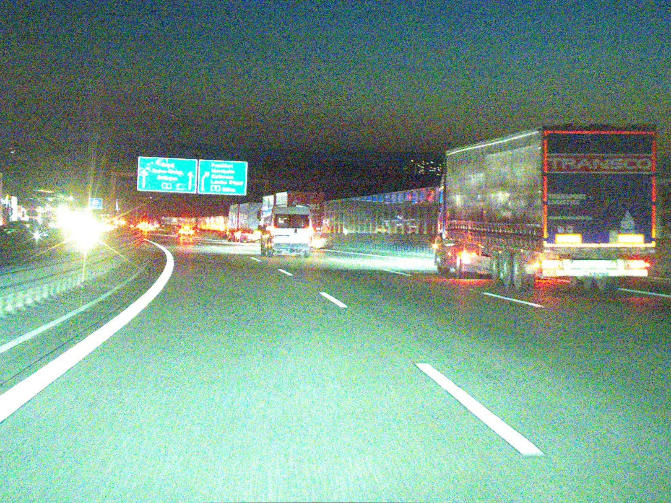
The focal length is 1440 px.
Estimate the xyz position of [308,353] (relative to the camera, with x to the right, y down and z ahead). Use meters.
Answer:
(-0.32, 1.23, 17.44)

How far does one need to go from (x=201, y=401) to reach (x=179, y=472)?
368 centimetres

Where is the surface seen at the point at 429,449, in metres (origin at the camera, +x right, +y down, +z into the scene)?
(0.64, 1.35, 9.86)

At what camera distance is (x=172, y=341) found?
751 inches

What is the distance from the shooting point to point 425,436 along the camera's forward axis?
10470 mm

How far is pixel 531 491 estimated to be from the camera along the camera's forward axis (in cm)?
834

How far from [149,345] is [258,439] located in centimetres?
812

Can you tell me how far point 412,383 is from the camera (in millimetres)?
14091

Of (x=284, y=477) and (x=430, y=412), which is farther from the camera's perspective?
(x=430, y=412)

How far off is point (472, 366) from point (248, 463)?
7037 millimetres

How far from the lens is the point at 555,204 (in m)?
31.8

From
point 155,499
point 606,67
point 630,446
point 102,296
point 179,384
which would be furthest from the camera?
point 606,67

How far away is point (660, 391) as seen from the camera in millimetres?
13499

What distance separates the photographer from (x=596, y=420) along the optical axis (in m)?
11.5

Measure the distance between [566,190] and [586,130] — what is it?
4.68 ft

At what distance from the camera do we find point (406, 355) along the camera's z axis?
1702 centimetres

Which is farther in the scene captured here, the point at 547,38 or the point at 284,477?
the point at 547,38

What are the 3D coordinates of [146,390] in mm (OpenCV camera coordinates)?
(-1759, 1291, 13369)

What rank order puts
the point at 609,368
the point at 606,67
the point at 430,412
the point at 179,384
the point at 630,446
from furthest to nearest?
the point at 606,67
the point at 609,368
the point at 179,384
the point at 430,412
the point at 630,446

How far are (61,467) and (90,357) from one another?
25.3 feet

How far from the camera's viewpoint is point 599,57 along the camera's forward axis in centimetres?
3037

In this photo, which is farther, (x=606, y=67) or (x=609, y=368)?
(x=606, y=67)

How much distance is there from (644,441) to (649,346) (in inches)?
326
